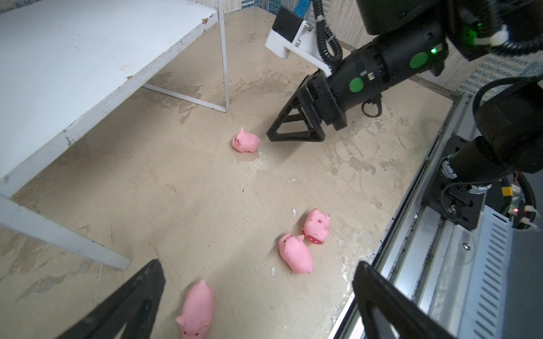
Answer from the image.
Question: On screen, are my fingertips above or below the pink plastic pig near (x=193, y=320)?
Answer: Above.

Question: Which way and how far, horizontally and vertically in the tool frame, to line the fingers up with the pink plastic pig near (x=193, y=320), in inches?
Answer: 2.5 in to the left, 4.8 in down.

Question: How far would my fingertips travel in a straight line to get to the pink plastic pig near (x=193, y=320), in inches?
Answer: 5.6 in.

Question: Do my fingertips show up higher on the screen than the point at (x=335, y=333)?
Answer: Yes.

